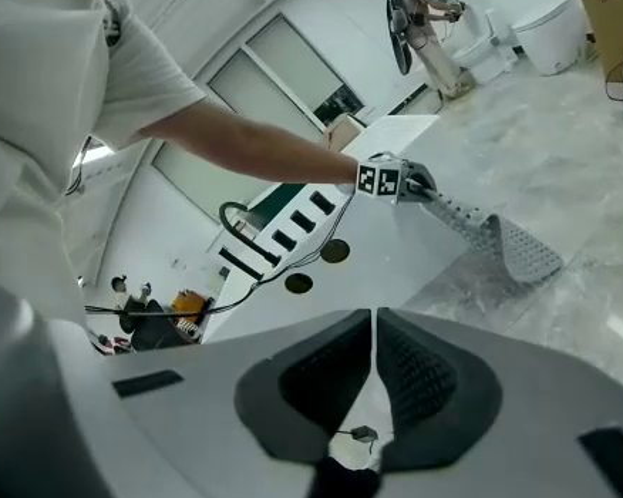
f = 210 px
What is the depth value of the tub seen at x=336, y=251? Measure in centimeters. 78.5 cm
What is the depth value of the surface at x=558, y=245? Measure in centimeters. 45.0 cm
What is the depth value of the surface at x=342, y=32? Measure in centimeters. 234.8 cm
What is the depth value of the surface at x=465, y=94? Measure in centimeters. 152.5 cm
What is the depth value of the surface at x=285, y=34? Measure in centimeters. 248.2 cm
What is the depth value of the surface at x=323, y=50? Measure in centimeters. 254.6 cm
